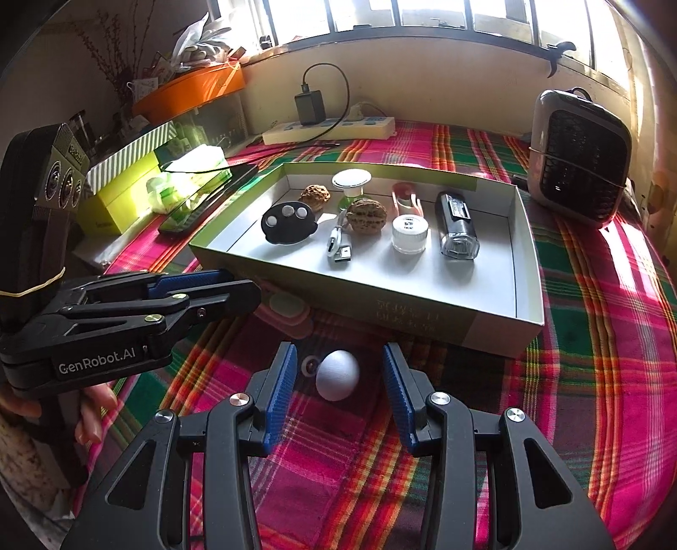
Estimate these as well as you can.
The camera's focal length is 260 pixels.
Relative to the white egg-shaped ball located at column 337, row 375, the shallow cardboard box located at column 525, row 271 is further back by 23 mm.
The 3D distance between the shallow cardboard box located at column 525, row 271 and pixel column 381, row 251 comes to 106 mm.
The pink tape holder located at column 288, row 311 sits 143 mm from the camera.
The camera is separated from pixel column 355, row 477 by 97 mm.
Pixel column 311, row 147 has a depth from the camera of 399 mm.
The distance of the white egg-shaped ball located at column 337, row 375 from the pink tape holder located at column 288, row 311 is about 48 mm.
